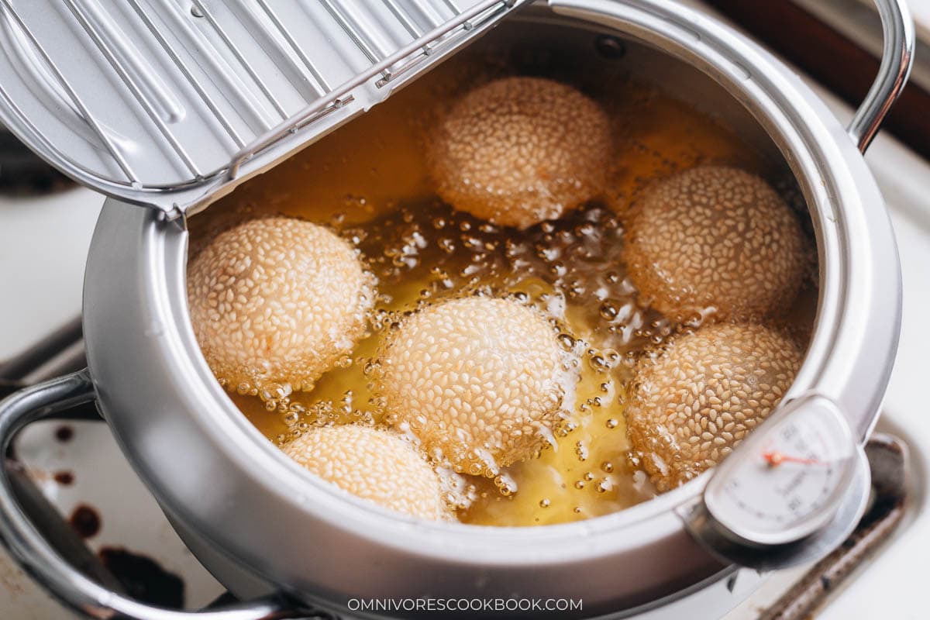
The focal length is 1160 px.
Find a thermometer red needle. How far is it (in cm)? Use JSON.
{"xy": [785, 458], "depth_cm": 28.8}
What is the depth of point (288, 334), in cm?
35.9
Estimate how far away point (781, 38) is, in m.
0.49
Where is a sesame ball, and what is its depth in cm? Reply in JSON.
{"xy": [475, 380], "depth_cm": 35.0}
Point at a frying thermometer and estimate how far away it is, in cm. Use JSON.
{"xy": [785, 490], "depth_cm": 28.7}
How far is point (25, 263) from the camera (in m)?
0.44
